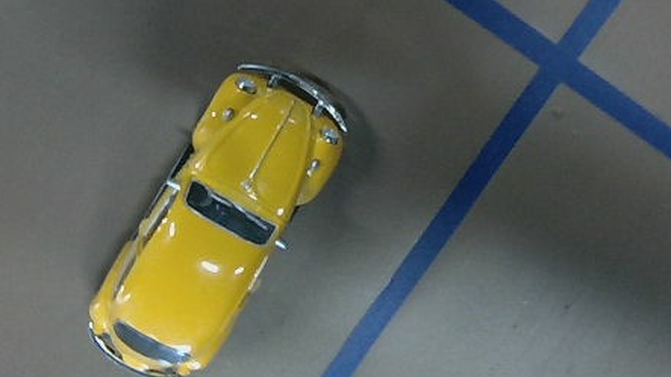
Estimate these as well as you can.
required jaw opening for the yellow beetle car seen at (x=264, y=152):
4.4 cm
the yellow beetle car seen at (x=264, y=152) long side:
12.3 cm
the yellow beetle car seen at (x=264, y=152) distance to camera:
23.3 cm
